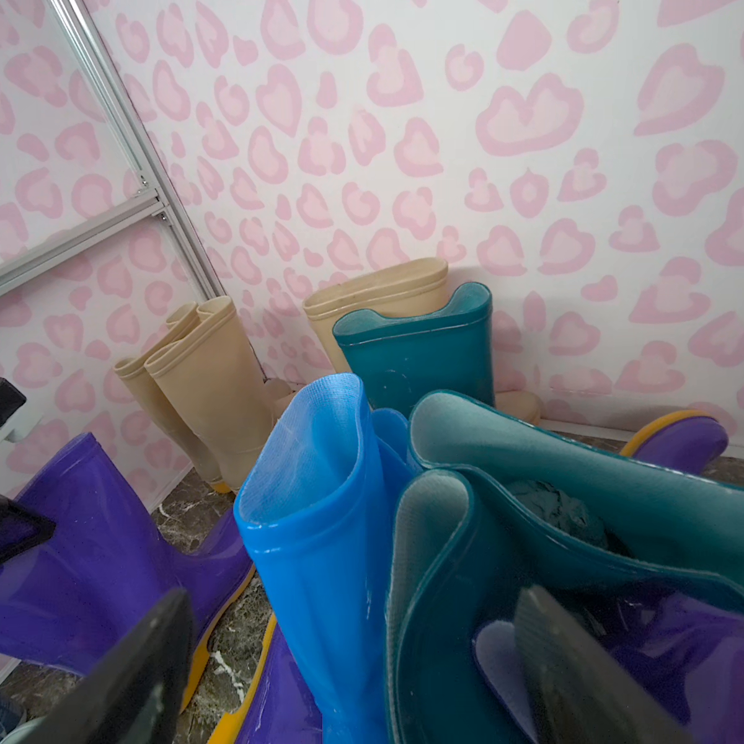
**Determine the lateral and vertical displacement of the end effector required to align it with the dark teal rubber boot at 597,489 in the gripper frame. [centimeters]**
Move the gripper 11.9 centimeters to the right and 5.0 centimeters down.

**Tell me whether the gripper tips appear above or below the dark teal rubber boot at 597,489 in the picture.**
In the picture, the gripper tips are below the dark teal rubber boot at 597,489.

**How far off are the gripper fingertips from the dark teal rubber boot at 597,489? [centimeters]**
It measures 16.1 centimeters.

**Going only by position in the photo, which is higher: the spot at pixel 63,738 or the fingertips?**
In the photo, the fingertips appear higher than the spot at pixel 63,738.

